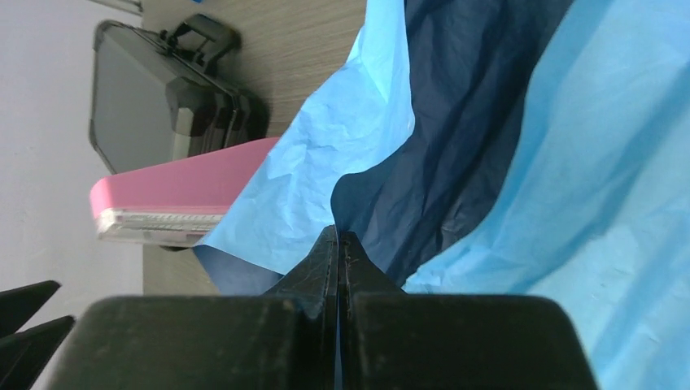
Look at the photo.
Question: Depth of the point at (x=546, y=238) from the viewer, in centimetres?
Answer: 19.5

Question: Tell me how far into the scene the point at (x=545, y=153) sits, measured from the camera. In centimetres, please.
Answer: 19.4

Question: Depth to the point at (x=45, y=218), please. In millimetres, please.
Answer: 659

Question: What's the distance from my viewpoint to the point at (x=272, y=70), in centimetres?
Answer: 42.2

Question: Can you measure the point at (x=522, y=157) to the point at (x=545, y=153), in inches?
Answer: 0.5

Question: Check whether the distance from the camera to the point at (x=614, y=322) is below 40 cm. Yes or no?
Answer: yes

